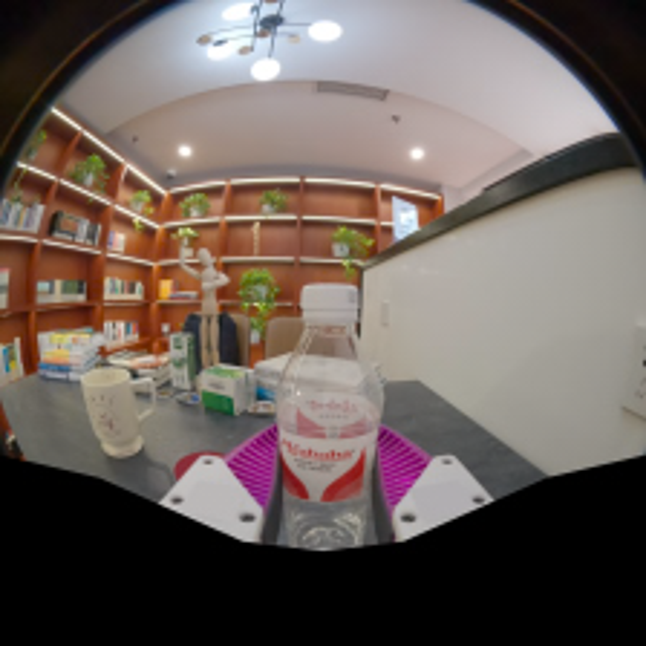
1. Range to the point at column 448, row 286?
1: 535 mm 2: 1101 mm
1
2. Determine whether the point at column 382, row 318 is located at a distance greater than 1700 mm from the camera.
1: No 2: Yes
1
3. What's the depth of the point at column 162, row 341 in this frame?
1: 5220 mm 2: 25023 mm 3: 2384 mm 4: 11429 mm
3
4. Judging from the image, how far is the point at column 211, row 298 from the point at column 364, row 304?
1: 981 mm 2: 2004 mm 3: 480 mm
1
5. How far off is the point at column 361, row 275 from whoever took this picture?
1: 1461 mm 2: 2094 mm
1
6. Which lies at the greater depth: the point at column 211, row 298 or the point at column 364, row 304?
1: the point at column 211, row 298 2: the point at column 364, row 304
2
7. Tell me how far into the scene the point at column 361, row 445 sits, measured from the camera.
1: 470 mm 2: 223 mm 3: 106 mm
3
